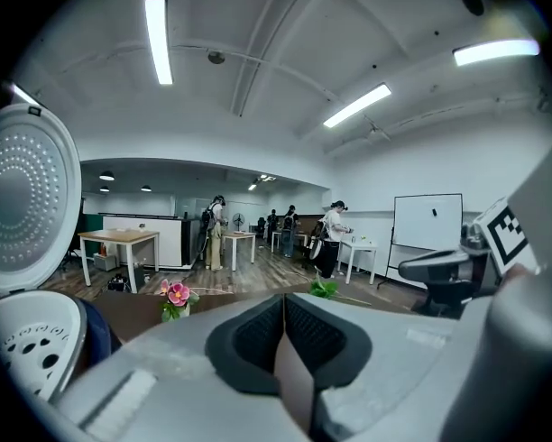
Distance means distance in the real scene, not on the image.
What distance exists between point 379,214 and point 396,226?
1.897 ft

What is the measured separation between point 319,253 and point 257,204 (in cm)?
359.4

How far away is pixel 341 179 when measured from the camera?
11.033ft

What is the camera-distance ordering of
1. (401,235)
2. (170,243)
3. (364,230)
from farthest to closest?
(364,230) > (170,243) > (401,235)

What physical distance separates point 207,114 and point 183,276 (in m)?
3.20

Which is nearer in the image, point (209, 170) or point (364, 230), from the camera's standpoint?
point (364, 230)

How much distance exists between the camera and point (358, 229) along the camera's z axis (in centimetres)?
294.2

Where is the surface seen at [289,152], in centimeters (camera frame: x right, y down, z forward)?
(32.3, -162.0, 304.0)

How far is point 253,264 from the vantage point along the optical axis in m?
3.13

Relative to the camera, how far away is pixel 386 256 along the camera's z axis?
226.9cm

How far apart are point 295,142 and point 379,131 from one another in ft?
6.14

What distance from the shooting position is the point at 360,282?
2.24 m

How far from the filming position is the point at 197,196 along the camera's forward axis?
4830mm

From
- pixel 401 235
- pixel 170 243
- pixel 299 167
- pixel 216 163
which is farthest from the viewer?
pixel 299 167

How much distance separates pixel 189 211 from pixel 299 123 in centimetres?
484.6

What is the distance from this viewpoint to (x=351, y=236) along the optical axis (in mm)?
3101

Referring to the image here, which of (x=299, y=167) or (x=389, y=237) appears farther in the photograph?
(x=299, y=167)

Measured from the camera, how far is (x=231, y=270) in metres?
2.64

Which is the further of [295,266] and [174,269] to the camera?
[295,266]

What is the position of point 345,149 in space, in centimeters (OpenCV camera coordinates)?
(172.7, -183.5, 300.8)

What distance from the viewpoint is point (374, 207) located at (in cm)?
252.3

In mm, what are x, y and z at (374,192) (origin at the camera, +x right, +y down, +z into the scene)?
(2125, -634, 2526)

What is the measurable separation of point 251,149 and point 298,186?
2958 millimetres
